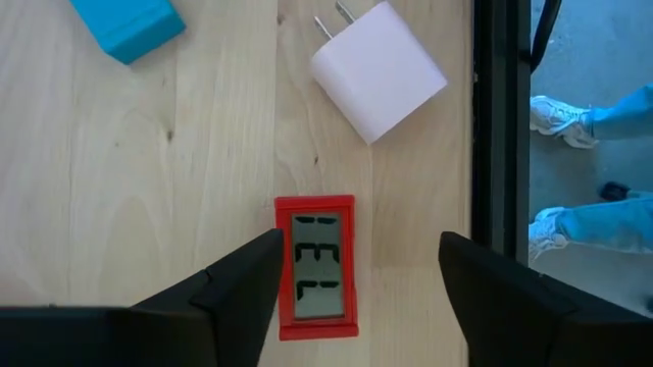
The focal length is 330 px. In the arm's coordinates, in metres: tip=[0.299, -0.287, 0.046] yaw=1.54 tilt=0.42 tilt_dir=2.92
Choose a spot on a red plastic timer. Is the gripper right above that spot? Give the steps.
Red plastic timer: pixel (317, 267)
Going straight down, the gripper lands at: (345, 234)
Error right in the image ≈ -0.013 m
Error up in the image ≈ -0.014 m
Image right, in the arm's axes = (cos(yaw), sin(yaw)) = (cos(1.54), sin(1.54)) = (0.031, 1.000)
Image up, in the arm's axes = (-sin(yaw), cos(yaw)) = (-1.000, 0.031)
Move = error right * image right + error up * image up = -0.013 * (0.031, 1.000) + (-0.014) * (-1.000, 0.031) = (0.014, -0.013) m
New position = tip + move = (0.299, -0.287) + (0.014, -0.013) = (0.313, -0.300) m
Distance to move = sqrt(0.014^2 + (-0.013)^2) = 0.019 m
Lined up (within 0.02 m)? 0.019 < 0.02, so yes
